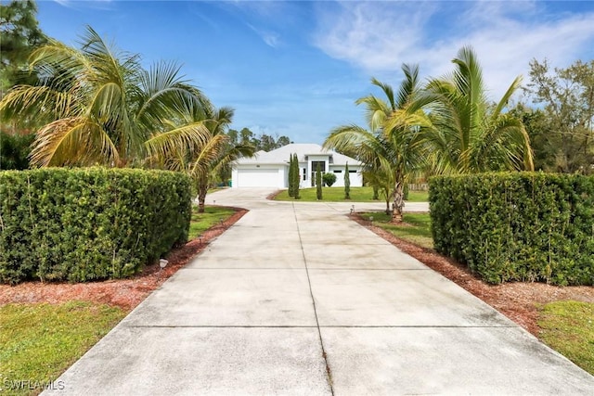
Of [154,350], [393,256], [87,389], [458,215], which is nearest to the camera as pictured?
[87,389]

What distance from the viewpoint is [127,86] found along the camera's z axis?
7.66m

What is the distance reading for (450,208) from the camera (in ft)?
20.9

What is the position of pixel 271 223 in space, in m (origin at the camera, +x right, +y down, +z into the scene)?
(-0.89, 0.91, 12.34)

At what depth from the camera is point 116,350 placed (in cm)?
319

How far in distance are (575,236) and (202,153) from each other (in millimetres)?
11551

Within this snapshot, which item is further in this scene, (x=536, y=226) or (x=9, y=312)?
(x=536, y=226)

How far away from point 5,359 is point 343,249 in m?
6.04

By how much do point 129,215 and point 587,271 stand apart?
21.9 feet

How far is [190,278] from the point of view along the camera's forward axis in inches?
217

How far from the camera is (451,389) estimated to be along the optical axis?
2.64 metres

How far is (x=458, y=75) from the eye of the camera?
7746mm

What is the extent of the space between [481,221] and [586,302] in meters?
1.58

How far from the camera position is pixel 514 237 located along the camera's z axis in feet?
16.7

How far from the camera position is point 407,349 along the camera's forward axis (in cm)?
326

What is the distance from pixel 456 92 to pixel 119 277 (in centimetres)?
741

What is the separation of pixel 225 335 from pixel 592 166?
33705 millimetres

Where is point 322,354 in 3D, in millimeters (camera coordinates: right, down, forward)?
(228, 1399, 3145)

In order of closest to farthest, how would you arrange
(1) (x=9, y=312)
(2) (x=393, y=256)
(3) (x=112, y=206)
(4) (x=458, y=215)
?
(1) (x=9, y=312)
(3) (x=112, y=206)
(4) (x=458, y=215)
(2) (x=393, y=256)

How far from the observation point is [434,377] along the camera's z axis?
280cm

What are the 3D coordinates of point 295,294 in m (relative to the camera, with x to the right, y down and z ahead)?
(-0.02, 1.31, 4.80)

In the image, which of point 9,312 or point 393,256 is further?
point 393,256

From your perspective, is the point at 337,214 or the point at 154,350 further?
the point at 337,214
